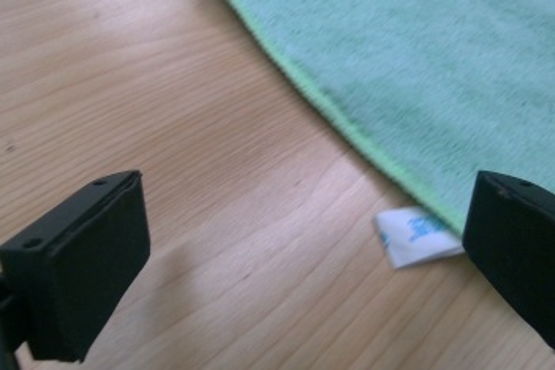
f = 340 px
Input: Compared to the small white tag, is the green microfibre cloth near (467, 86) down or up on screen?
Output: up
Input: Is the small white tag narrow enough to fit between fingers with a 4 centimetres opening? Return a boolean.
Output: True
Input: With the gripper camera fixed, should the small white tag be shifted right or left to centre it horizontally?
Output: left
